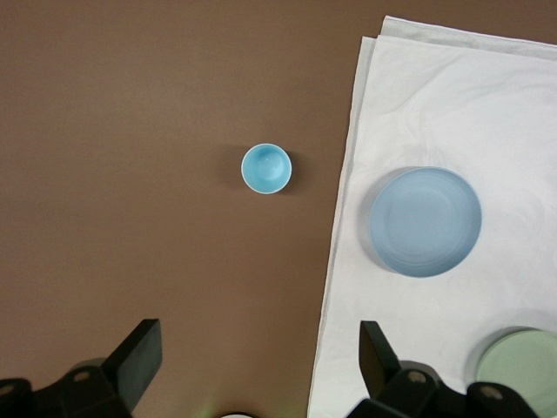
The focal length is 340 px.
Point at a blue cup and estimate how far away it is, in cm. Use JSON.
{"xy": [265, 165], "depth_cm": 58.6}
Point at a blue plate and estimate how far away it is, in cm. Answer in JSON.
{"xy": [426, 213], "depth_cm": 59.7}
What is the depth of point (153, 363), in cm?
14.3
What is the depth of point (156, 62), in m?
0.564
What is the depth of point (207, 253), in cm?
62.4
